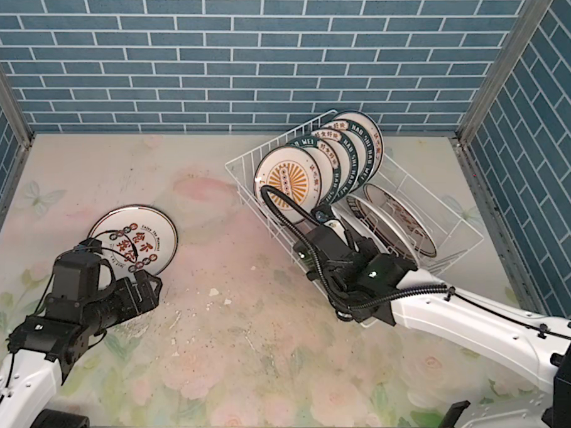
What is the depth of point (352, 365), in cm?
86.0
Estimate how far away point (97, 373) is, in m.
0.848
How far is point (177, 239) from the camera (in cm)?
100.4
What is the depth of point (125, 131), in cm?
126.7
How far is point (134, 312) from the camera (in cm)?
73.4
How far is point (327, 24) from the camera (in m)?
1.023
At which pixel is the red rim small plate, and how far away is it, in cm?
(376, 134), 102.9 cm
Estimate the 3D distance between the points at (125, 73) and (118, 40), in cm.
9.4
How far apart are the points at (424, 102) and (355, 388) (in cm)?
73.0
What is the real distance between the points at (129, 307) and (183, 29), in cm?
61.0
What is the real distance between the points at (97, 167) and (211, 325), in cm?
51.1
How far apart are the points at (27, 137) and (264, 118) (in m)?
0.643
